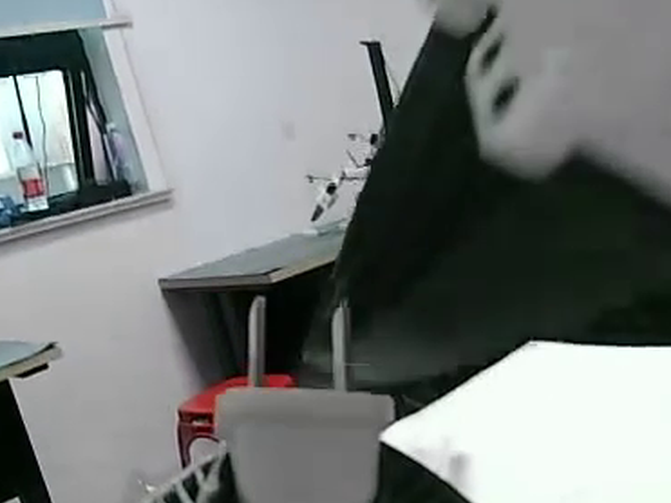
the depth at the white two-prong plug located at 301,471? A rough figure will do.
Its depth is about 0.1 metres.

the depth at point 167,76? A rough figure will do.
Its depth is about 2.5 metres.

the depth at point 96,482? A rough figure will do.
Its depth is about 2.3 metres.

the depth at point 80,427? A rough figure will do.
Its depth is about 2.3 metres.

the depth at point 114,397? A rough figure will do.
Its depth is about 2.3 metres.

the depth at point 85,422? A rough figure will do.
Its depth is about 2.3 metres.

